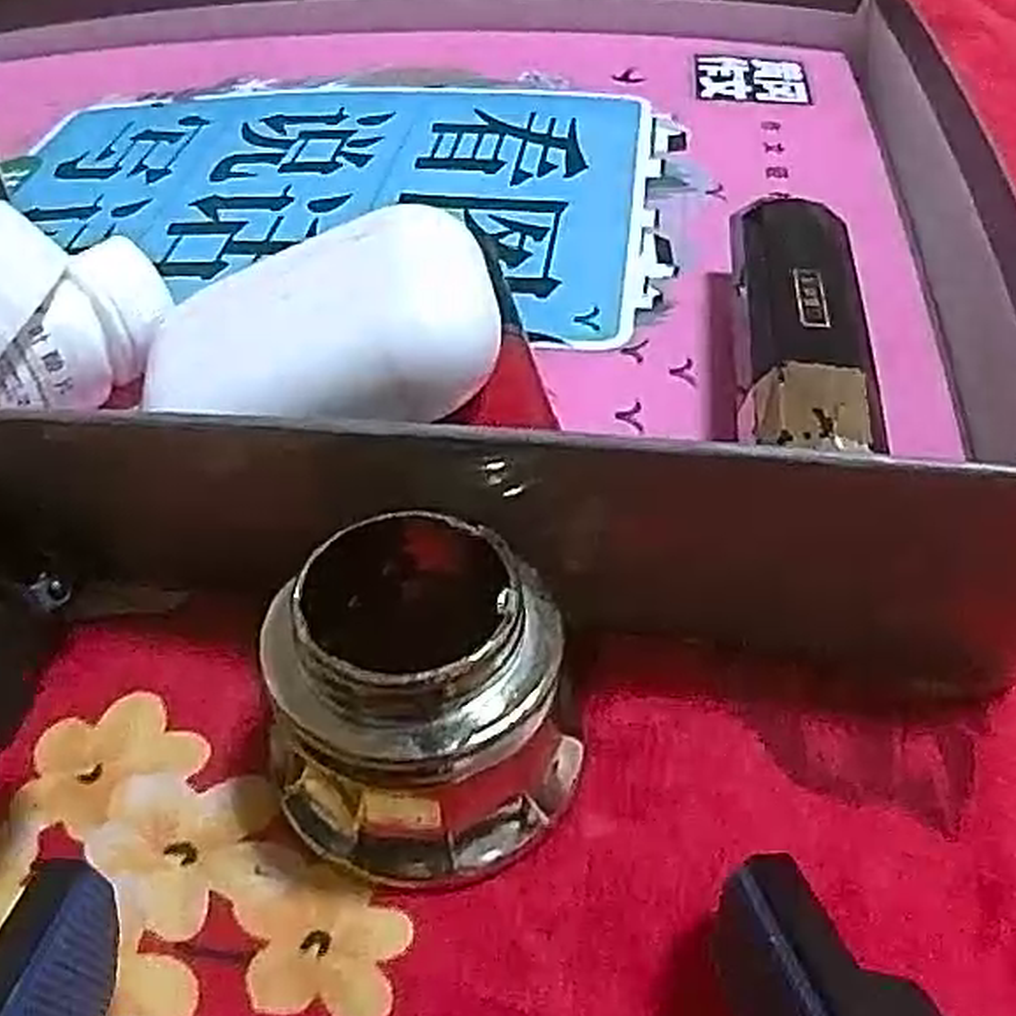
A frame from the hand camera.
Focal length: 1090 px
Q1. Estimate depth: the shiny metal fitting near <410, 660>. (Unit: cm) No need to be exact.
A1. The camera is 13 cm from the shiny metal fitting near <410, 660>.

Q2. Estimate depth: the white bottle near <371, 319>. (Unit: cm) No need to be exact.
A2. The camera is 16 cm from the white bottle near <371, 319>.

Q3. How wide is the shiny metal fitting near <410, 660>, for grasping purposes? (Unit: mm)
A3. I'd estimate 34 mm.

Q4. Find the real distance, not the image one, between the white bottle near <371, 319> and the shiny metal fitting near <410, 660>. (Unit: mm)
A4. 56 mm

